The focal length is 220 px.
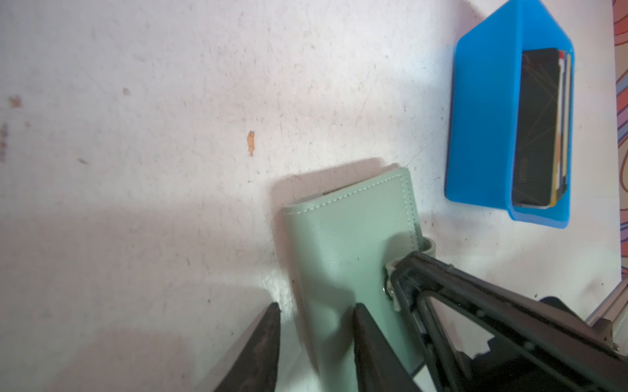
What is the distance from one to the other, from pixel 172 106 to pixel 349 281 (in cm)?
9.6

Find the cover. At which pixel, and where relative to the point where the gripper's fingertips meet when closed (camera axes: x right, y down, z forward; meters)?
(350,230), offset (0.016, -0.035, 0.005)

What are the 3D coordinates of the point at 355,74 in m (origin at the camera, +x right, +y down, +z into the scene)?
(0.021, -0.060, 0.119)

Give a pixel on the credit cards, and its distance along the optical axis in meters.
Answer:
[536, 129], 0.140 meters

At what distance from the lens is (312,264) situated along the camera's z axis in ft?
0.291

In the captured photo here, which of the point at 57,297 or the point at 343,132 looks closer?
the point at 57,297

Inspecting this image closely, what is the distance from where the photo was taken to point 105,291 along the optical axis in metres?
0.070

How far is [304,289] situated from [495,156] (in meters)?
0.126

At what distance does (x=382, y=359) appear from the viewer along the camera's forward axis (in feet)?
0.209

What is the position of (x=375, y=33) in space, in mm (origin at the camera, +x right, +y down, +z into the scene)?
(34, -86, 126)

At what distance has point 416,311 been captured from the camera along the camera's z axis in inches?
3.92

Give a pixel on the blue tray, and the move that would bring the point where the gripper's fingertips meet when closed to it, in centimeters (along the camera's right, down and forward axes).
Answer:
(482,118), offset (10.4, -9.4, 4.2)

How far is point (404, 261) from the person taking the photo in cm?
10.3

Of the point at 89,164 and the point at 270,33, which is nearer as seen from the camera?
the point at 89,164

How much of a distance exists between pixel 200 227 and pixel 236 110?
46 mm

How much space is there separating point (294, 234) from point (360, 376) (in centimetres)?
5.4

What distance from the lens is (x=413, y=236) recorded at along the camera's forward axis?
0.122 metres

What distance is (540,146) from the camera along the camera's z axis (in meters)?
0.138

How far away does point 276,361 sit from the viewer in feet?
0.279

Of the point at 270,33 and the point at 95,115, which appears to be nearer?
the point at 95,115
